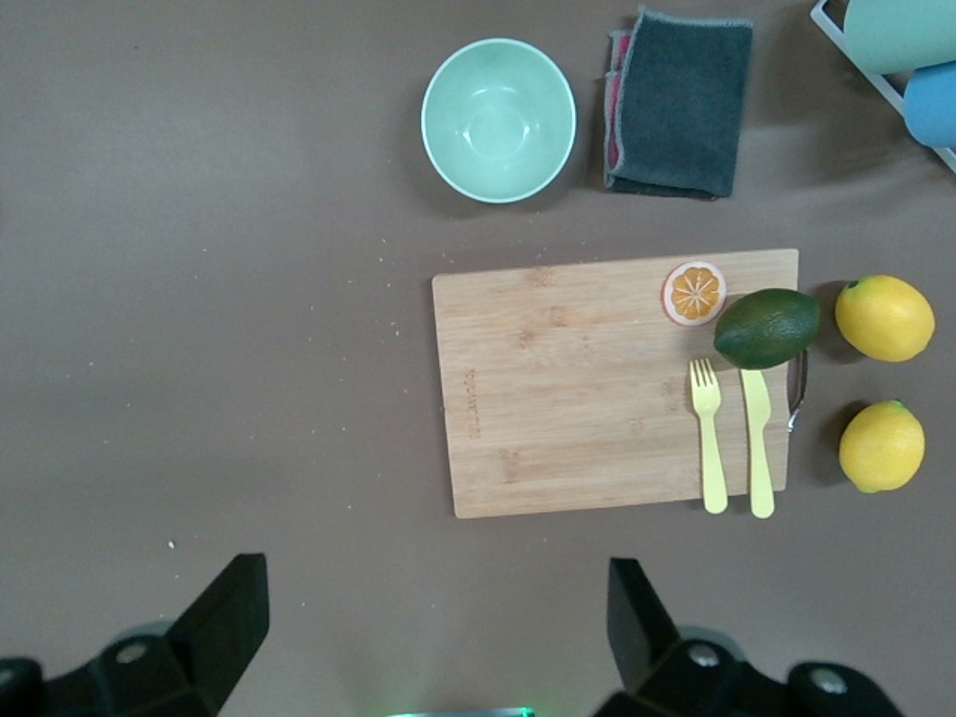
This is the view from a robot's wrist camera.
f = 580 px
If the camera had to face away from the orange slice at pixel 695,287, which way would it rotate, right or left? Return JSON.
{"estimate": "left"}

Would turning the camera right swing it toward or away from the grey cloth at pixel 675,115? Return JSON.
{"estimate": "toward"}

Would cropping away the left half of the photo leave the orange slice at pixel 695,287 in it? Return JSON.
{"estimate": "yes"}

